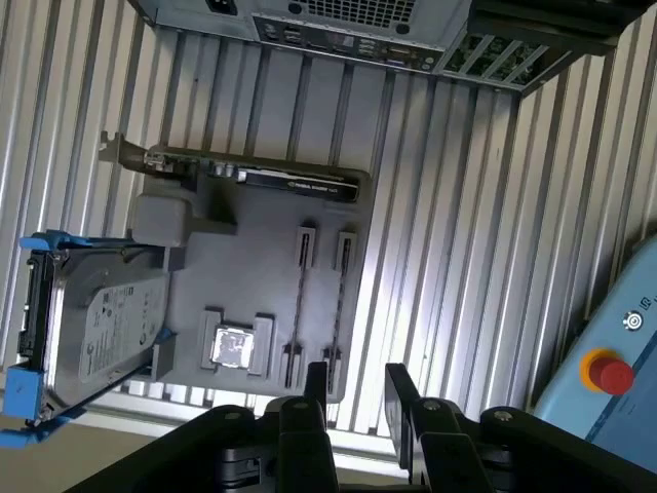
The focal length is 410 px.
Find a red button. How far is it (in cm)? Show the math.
Position in the image: (610, 374)
Endpoints: (603, 391), (619, 359)
Size in pixels = sqrt((619 - 603)^2 + (391 - 359)^2) = 36 px
Physical size ≈ 2.8 cm
Distance = focal length * physical size / size in pixels = 410 * 2.8 / 36 = 31.9 cm
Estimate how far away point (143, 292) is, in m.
0.317
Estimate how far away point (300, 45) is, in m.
0.355
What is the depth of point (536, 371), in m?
0.382
